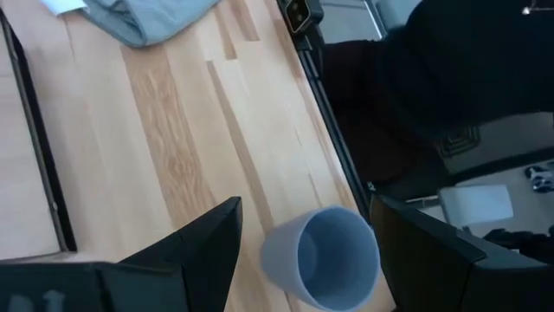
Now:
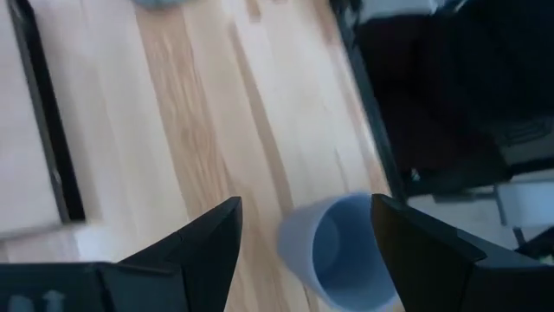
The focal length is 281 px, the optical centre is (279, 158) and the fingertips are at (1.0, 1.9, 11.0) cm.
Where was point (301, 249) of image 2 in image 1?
[286, 261]
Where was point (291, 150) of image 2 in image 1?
[269, 174]
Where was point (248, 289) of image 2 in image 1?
[235, 300]
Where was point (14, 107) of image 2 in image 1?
[14, 145]
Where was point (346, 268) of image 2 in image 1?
[326, 277]
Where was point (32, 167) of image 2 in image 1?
[31, 199]
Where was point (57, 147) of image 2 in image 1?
[50, 180]
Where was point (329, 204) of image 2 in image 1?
[308, 217]
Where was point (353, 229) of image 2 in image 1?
[328, 241]
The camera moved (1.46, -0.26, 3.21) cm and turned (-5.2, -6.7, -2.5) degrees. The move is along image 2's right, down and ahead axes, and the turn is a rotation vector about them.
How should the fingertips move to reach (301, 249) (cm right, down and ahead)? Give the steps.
Match in image 1: (286, 261)
Lens distortion: small
With the camera's turn undone = (286, 261) rotated by (5.2, 6.7, 2.5) degrees = (315, 235)
Shift in x = 315 − 301 = 14 px
Pixels from centre = 315 − 279 = 36 px
Depth = (focal length × move right − pixels from centre × move ahead) ÷ shift = (281 × 1.46 − 36 × 3.21) ÷ 14 = (410.26 − 115.56) ÷ 14 = 294.7 ÷ 14 = 21.1 cm
Right of the camera = (x − centre x) × depth ÷ focal length = (301 − 279) × 21.1 ÷ 281 = 1.7 cm
Down from the camera = (y − centre y) × depth ÷ focal length = (249 − 158) × 21.1 ÷ 281 = 6.8 cm
Offset = (right, down, depth) − fingertips = (1.7, 6.8, 21.1) − (1.0, 1.9, 11.0) = (0.7, 4.9, 10.1) cm
Between the fingers? no
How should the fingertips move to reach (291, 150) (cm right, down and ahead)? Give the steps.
Match in image 1: (269, 174)
Lens distortion: small
With the camera's turn undone = (269, 174) rotated by (5.2, 6.7, 2.5) degrees = (302, 149)
Shift in x = 302 − 291 = 11 px
Pixels from centre = 302 − 279 = 23 px
Depth = (focal length × move right − pixels from centre × move ahead) ÷ shift = (281 × 1.46 − 23 × 3.21) ÷ 11 = (410.26 − 73.83) ÷ 11 = 336.43 ÷ 11 = 30.6 cm
Right of the camera = (x − centre x) × depth ÷ focal length = (291 − 279) × 30.6 ÷ 281 = 1.3 cm
Down from the camera = (y − centre y) × depth ÷ focal length = (150 − 158) × 30.6 ÷ 281 = -0.9 cm
Offset = (right, down, depth) − fingertips = (1.3, -0.9, 30.6) − (1.0, 1.9, 11.0) = (0.3, -2.8, 19.6) cm
Between the fingers? no
